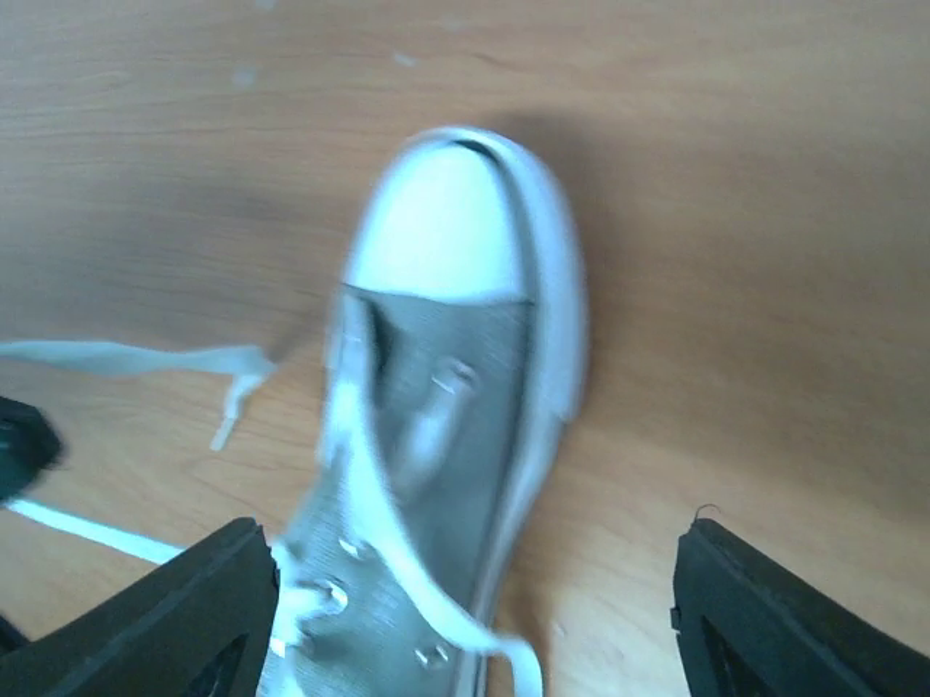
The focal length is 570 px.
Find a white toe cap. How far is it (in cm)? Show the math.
Position in the image: (438, 235)
Edges: (434, 298), (457, 144)
Size in pixels = √((457 - 434)² + (298 - 144)²) = 156 px
True size ≈ 4.7 cm
Depth = focal length × true size / size in pixels = 570 × 4.7 / 156 = 17.2 cm
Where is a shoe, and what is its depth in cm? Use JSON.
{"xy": [457, 359], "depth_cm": 15.3}
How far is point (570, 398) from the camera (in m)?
0.170
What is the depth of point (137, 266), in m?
0.303
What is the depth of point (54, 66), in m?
0.372
